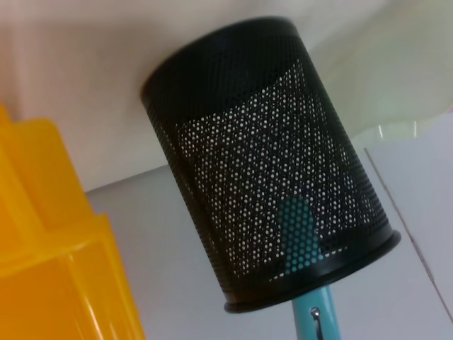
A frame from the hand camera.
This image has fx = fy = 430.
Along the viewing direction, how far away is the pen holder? 162 mm
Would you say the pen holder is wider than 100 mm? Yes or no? no
